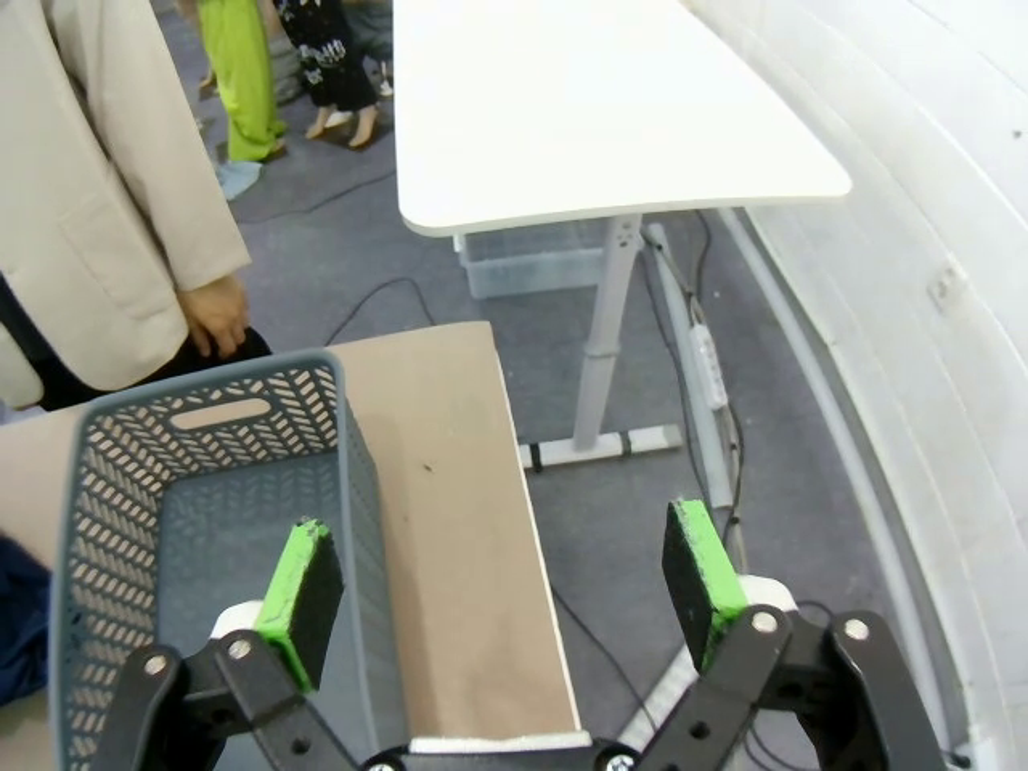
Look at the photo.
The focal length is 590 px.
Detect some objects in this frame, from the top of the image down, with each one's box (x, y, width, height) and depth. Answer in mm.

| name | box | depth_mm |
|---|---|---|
| white desk | [394, 0, 456, 459] | 724 |
| clear plastic bin | [455, 220, 149, 80] | 1623 |
| white power strip | [689, 324, 40, 87] | 1525 |
| gray plastic basket | [50, 352, 360, 419] | 445 |

